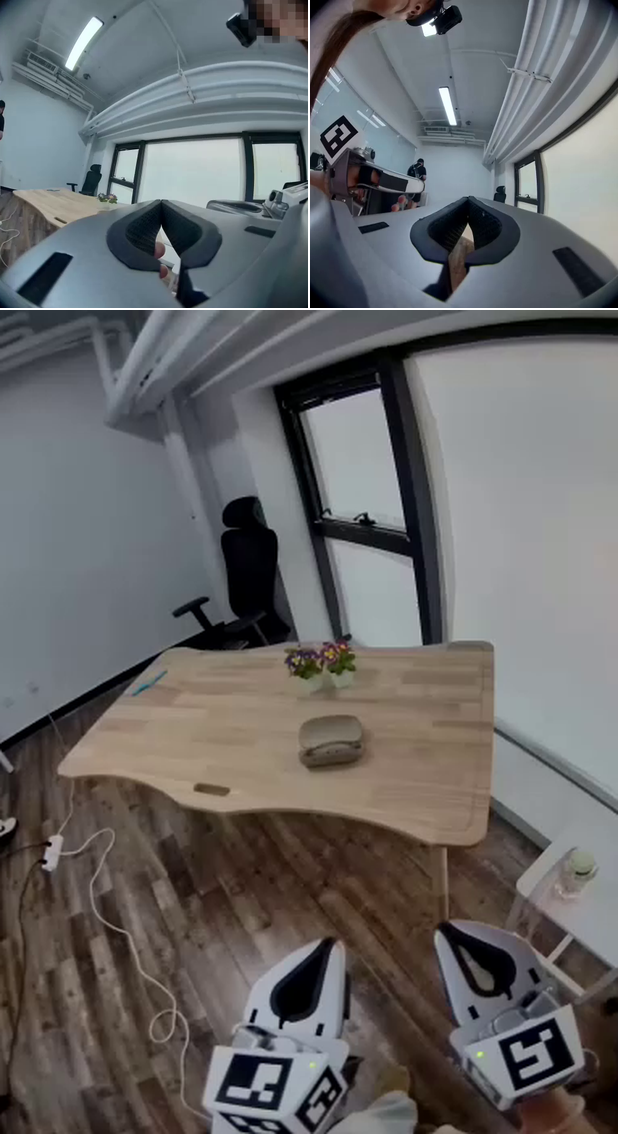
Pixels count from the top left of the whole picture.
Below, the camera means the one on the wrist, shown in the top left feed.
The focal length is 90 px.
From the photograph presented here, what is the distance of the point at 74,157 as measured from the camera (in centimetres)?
231.5

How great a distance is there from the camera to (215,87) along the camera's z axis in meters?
0.706

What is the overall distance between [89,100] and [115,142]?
161.7 centimetres

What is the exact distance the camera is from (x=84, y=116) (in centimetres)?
250.4

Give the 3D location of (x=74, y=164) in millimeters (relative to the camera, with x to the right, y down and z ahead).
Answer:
(-2317, 299, 2306)

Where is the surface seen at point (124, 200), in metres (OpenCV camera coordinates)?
(-0.621, 0.966, 1.818)

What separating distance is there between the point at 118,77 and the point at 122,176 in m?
2.387

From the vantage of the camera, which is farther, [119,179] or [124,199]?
[119,179]

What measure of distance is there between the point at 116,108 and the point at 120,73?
55.15 inches

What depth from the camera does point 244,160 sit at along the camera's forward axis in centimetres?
88.8

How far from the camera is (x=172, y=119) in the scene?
4.170ft

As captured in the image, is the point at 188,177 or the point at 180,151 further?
the point at 180,151

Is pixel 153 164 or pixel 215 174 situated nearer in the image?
pixel 215 174

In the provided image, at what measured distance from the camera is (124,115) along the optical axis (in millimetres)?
1399

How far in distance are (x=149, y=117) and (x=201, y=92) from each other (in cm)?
86.0

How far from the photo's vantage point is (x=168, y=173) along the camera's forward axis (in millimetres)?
1484

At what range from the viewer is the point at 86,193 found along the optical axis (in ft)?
4.601

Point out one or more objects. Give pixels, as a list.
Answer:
- ceiling strip light (82, 43)
